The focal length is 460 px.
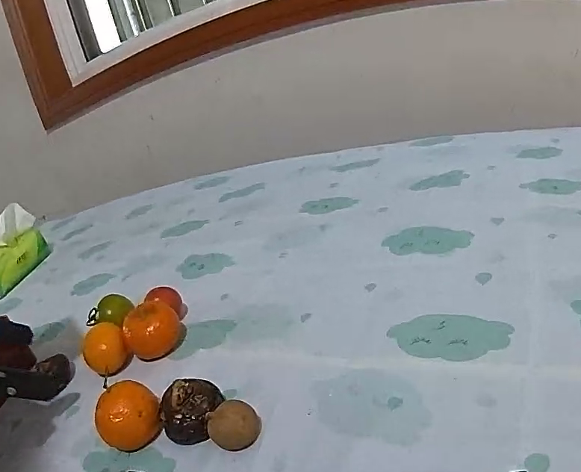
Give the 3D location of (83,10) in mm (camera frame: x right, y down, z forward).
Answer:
(-602, -698, 1146)

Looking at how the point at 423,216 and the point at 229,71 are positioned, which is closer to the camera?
the point at 423,216

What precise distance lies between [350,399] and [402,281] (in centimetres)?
11.4

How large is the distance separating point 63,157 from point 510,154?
44.20 inches

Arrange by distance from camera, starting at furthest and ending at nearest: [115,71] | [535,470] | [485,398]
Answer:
1. [115,71]
2. [485,398]
3. [535,470]

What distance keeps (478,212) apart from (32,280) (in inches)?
23.64

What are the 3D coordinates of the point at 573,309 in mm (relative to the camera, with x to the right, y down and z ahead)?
(167, 35, 233)

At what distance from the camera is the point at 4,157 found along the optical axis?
1.27 m

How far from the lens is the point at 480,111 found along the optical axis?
2.507 ft

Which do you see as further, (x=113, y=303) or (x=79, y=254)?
(x=79, y=254)

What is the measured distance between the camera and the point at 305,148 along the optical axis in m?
0.92

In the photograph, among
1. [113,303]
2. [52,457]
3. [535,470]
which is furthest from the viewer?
[113,303]

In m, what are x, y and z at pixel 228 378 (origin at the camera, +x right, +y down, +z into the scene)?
(-0.038, 0.085, 0.266)

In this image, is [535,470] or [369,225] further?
[369,225]

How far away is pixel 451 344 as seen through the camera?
9.35 inches

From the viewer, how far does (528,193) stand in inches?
15.56

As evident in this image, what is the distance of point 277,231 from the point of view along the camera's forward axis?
0.46 metres

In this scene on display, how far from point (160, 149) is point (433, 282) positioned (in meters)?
0.89

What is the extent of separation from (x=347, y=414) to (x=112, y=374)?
0.619 feet

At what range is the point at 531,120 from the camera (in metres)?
0.73

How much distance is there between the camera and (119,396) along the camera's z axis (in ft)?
0.75

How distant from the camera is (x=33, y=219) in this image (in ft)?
2.25

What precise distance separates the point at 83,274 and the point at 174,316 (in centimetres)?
29.3
